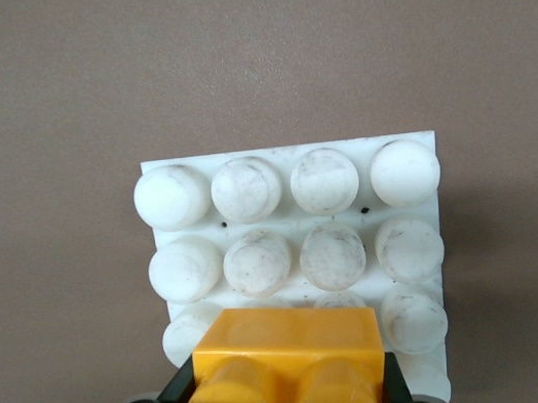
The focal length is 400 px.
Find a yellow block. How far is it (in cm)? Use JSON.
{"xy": [298, 373], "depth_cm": 12.5}
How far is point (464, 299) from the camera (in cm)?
18.8
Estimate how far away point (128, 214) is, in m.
0.185
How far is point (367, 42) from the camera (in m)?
0.166
